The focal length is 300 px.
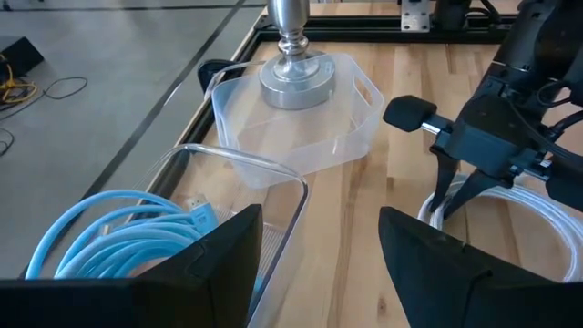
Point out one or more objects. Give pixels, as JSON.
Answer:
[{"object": "blue cable", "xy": [137, 231]}]

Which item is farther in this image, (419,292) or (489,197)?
(489,197)

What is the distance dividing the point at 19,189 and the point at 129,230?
2032mm

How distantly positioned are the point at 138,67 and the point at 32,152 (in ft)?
3.242

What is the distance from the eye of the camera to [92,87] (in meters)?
2.293

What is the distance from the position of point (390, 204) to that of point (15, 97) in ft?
10.243

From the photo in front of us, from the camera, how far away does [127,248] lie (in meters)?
0.222

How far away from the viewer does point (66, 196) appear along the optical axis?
1591 mm

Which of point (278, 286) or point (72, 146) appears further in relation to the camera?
point (72, 146)

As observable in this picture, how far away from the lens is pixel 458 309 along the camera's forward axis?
63 mm

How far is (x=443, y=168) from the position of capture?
0.298 meters

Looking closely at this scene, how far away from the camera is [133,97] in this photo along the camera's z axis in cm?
215.2

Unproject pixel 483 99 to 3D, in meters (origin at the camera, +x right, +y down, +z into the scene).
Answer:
(0.159, -0.056, 0.246)

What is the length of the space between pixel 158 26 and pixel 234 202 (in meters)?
3.161

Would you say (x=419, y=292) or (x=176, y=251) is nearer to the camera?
(x=419, y=292)

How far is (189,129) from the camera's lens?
1.454ft

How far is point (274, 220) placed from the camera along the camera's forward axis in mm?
349

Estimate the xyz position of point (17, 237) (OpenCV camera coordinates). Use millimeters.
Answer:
(-1369, 350, 1447)
